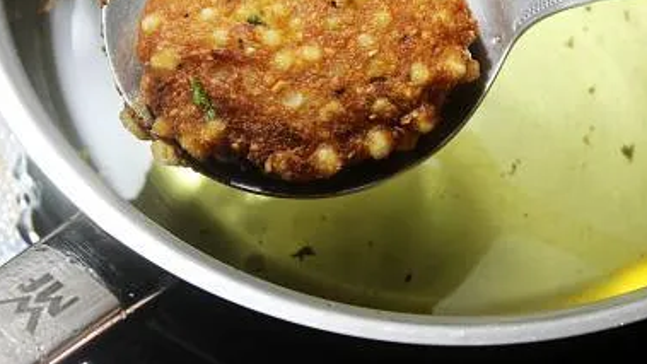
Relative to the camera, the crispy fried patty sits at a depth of 0.321 meters.
